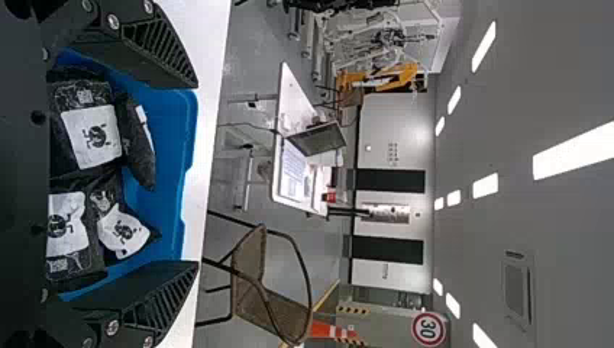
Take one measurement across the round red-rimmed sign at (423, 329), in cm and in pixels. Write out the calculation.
Actual size ≈ 45.0 cm
Edges: (411, 329), (445, 329)
Size in pixels = 445 - 411 = 34 px
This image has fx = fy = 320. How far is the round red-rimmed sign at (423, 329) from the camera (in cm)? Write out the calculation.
Distance = focal length × actual size / size in pixels = 320 × 45.0 / 34 = 423.5 cm
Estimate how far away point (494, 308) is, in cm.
441.4
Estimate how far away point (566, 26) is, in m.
3.04
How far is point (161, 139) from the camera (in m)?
0.48
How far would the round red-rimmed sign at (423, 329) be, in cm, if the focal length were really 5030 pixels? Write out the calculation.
Distance = focal length × actual size / size in pixels = 5030 × 45.0 / 34 = 6657.4 cm
